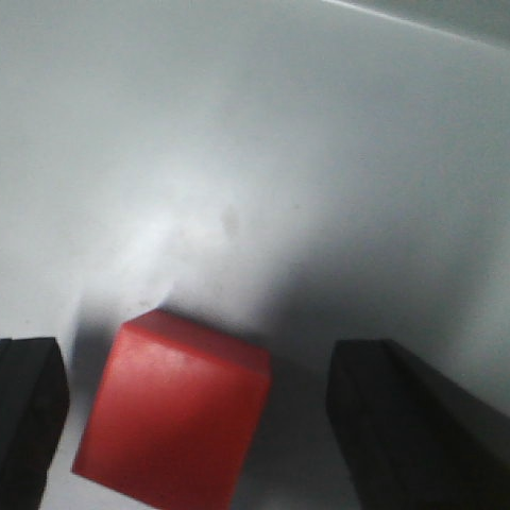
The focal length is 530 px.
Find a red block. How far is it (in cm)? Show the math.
Pixel: (184, 387)
Endpoints: (98, 387), (249, 441)
Span in pixels = √((249 - 98)² + (441 - 387)²) = 160 px
True span ≈ 3.3 cm
Distance = focal length · true span / span in pixels = 530 · 3.3 / 160 = 10.9 cm
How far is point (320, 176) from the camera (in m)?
0.14
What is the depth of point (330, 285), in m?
0.14
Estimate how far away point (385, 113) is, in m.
0.14
